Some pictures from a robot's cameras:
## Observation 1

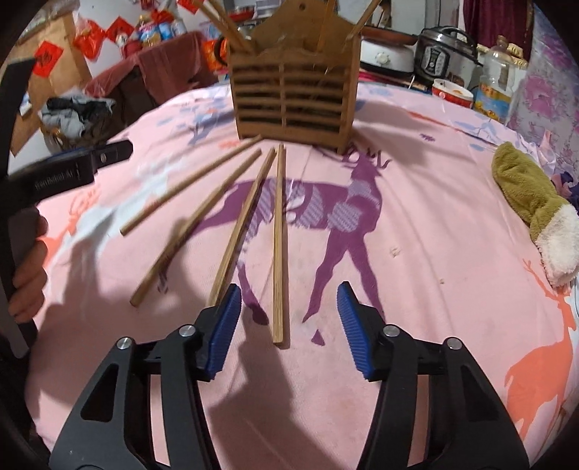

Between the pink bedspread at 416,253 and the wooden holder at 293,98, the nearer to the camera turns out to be the pink bedspread.
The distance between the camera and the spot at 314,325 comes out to 119 mm.
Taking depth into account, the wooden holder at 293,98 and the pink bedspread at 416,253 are 198 mm apart.
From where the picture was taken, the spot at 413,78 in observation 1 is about 577 mm away.
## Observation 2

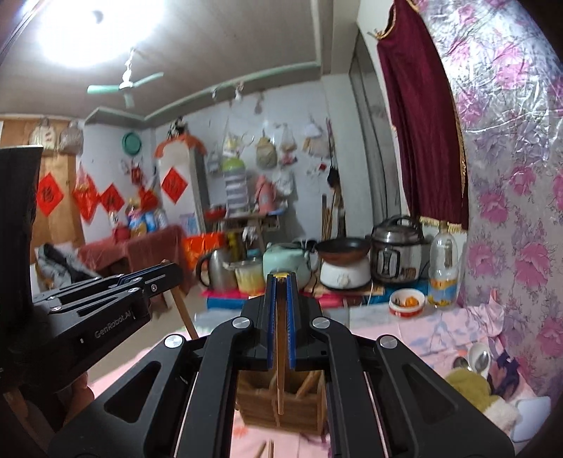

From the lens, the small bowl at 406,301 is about 585 mm away.
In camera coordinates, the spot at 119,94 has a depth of 1455 mm.
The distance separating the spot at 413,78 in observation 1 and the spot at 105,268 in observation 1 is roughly 955 mm.
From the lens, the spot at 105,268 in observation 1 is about 147 mm away.
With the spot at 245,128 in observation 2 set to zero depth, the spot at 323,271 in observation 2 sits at -1515 mm.
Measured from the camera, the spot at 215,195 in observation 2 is 2638 mm away.
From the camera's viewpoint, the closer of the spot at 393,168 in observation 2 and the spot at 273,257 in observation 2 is the spot at 273,257 in observation 2.
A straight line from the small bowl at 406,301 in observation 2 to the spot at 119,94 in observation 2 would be 2763 mm long.
